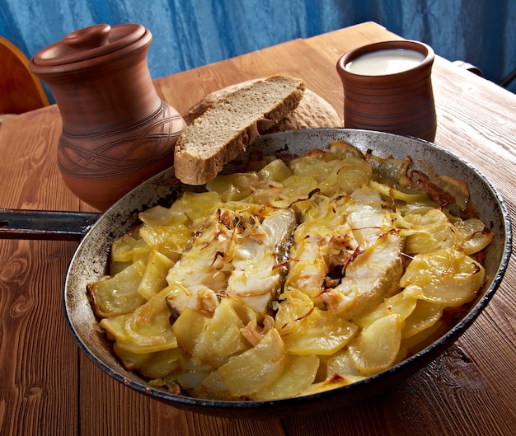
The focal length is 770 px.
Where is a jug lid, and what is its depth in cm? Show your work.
Position in the image: (89, 44)
Edge pixels: (32, 60), (145, 28)
Size in pixels = sqrt((145 - 32)^2 + (60 - 28)^2) = 117 px
Real size ≈ 10.4 cm
Distance = focal length * real size / size in pixels = 770 * 10.4 / 117 = 68.4 cm
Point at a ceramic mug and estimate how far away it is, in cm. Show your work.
Position in the image: (389, 88)
Edge pixels: (349, 51), (435, 129)
Size in pixels = sqrt((435 - 349)^2 + (129 - 51)^2) = 116 px
Real size ≈ 10.7 cm
Distance = focal length * real size / size in pixels = 770 * 10.7 / 116 = 71.0 cm
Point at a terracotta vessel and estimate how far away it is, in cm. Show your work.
Position in the image: (107, 111)
Edge pixels: (92, 25), (122, 195)
Size in pixels = sqrt((122 - 92)^2 + (195 - 25)^2) = 173 px
Real size ≈ 15.8 cm
Distance = focal length * real size / size in pixels = 770 * 15.8 / 173 = 70.3 cm
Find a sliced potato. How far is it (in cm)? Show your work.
Position in the image: (444, 277)
Edge pixels: (402, 276), (483, 278)
Size in pixels = sqrt((483 - 402)^2 + (278 - 276)^2) = 81 px
Real size ≈ 5.9 cm
Distance = focal length * real size / size in pixels = 770 * 5.9 / 81 = 56.1 cm
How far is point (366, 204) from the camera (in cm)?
64.1
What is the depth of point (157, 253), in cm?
63.3
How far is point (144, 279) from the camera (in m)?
0.615
